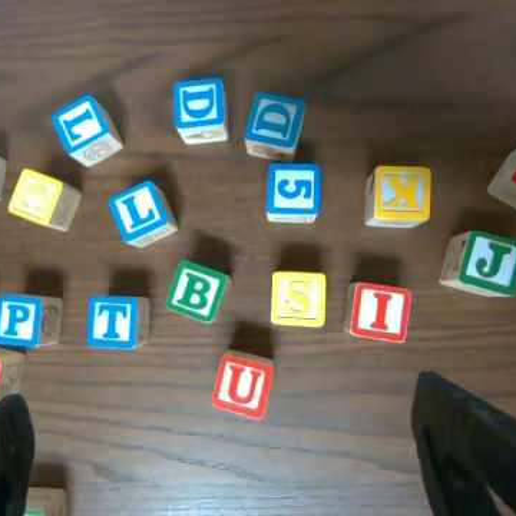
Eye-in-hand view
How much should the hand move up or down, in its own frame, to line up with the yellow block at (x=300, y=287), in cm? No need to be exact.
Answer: down 6 cm
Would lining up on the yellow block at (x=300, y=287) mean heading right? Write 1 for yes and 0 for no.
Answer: 1
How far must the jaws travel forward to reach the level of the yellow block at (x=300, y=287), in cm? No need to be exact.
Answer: 16 cm
